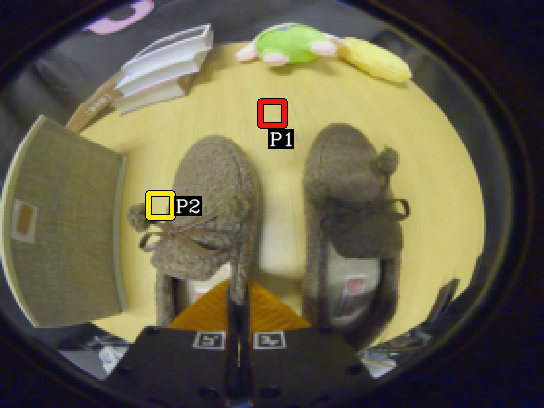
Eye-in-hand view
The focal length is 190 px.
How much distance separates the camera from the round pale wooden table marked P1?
22.7cm.

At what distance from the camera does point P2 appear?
19.6cm.

